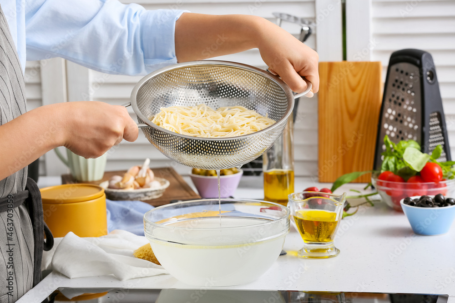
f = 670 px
i need the depth for the metal colander
Round it. Don't use digits.
Answer:
Three feet.
Report the point-to-point distance between the metal colander at column 214, row 96 and the point at column 377, row 92. Round it. Don't use digits.
Answer:
Two feet.
Would you say the clear glass bowl at column 217, row 244 sits under 1 foot away from the camera?
Answer:
No.
Give the 3D distance separating the box grater at column 412, row 104 and the cooked spaghetti at column 210, row 121. Round it. Don't use digits.
Answer:
Two feet.
what depth is the white kitchen towel at
Round it. Don't use digits.
Answer:
Three feet.
How far is the white kitchen towel at column 99, row 256 to the point at column 393, row 72? Round it. Don't use digits.
Answer:
Three feet.
Please report the distance between the lens and the box grater. Round it. Don't use digits.
Answer:
Five feet.
Please report the distance between the lens and the cooked spaghetti. Round it. Don't use digits.
Answer:
Three feet.
